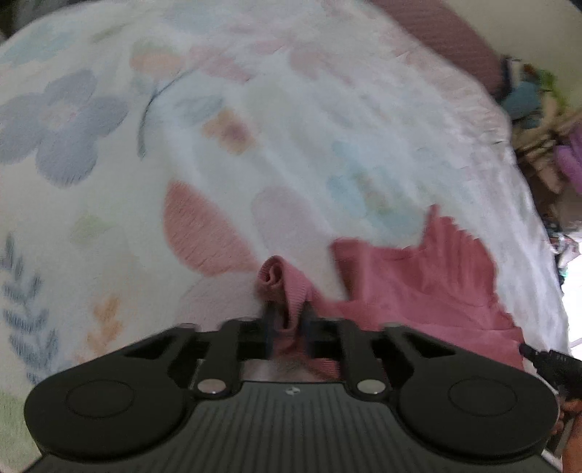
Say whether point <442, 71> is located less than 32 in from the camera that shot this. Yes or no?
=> No.
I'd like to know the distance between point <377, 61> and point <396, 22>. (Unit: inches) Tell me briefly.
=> Approximately 30.2 in.
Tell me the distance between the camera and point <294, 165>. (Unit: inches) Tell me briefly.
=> Maybe 11.6 in.
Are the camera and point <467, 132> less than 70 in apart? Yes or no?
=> Yes.
